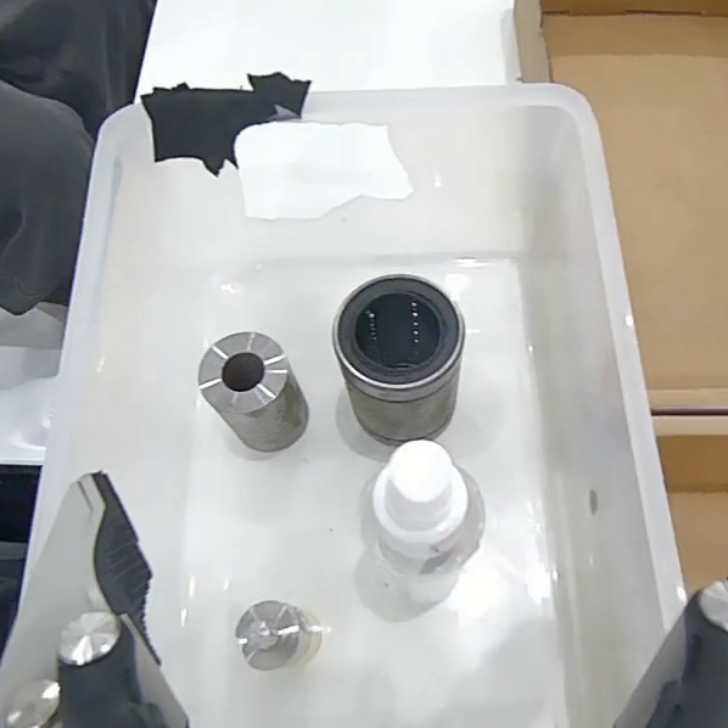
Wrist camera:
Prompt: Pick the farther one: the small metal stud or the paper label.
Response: the paper label

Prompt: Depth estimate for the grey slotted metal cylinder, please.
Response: approximately 23.9cm

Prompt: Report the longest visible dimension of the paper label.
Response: approximately 7.3cm

